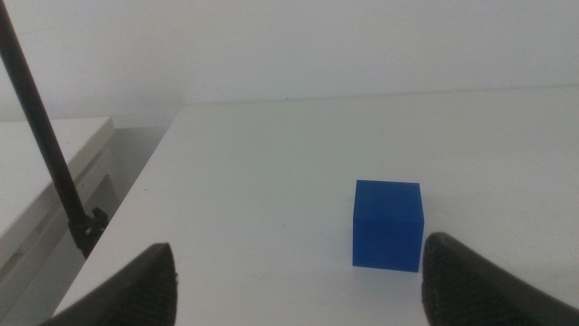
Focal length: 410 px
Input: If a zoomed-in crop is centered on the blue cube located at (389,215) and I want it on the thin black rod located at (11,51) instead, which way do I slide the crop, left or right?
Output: Left
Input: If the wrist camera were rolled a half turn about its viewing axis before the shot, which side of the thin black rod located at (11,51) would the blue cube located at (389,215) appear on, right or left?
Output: Left
